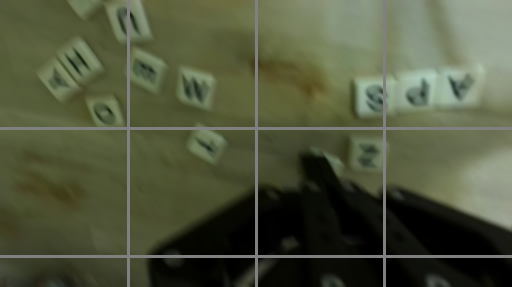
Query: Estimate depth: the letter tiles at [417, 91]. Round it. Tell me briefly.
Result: The letter tiles at [417, 91] sits about 15 cm away.
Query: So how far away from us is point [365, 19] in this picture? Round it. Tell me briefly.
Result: Around 14 cm.
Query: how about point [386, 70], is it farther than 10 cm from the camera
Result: yes
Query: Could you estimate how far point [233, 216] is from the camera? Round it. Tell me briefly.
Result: 11 cm or so.
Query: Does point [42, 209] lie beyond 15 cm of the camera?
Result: yes
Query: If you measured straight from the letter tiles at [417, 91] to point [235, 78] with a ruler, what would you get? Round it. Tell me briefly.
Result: Estimated: 9 cm.
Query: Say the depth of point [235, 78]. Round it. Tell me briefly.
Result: The camera is 16 cm from point [235, 78].
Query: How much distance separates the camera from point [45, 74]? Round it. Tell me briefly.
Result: Around 17 cm.
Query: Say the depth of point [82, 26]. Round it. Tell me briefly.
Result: I'd estimate 16 cm.
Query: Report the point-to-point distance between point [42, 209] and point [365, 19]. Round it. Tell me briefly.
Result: Straight line: 27 cm.
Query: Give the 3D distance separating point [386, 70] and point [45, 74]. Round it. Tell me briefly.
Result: Looks like 19 cm.
